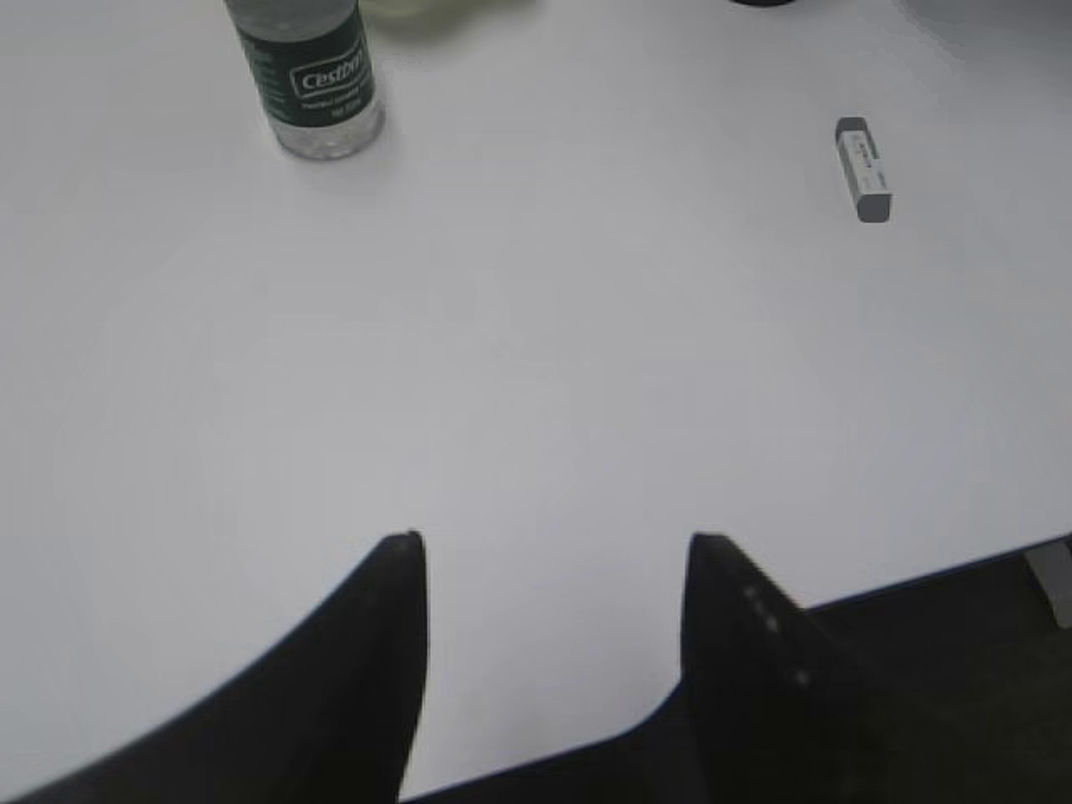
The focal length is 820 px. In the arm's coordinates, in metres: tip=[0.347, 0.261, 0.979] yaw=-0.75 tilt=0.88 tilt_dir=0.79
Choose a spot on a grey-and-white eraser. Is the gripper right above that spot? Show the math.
Grey-and-white eraser: pixel (861, 163)
Going straight down, the gripper lands at: (521, 740)
Error right in the picture ≈ 0.173 m
Error up in the picture ≈ 0.280 m
Picture right, in the arm's axes = (cos(yaw), sin(yaw)) = (cos(-0.75), sin(-0.75)) = (0.732, -0.682)
Picture up, in the arm's axes = (-sin(yaw), cos(yaw)) = (0.682, 0.732)
Move = error right × picture right + error up × picture up = 0.173 × (0.732, -0.682) + 0.280 × (0.682, 0.732) = (0.318, 0.087) m
Goal = tip + move = (0.347, 0.261) + (0.318, 0.087) = (0.665, 0.348) m
Distance to move = √(0.318² + 0.087²) = 0.330 m
Lined up (within 0.02 m)? 0.330 ≥ 0.02, so no
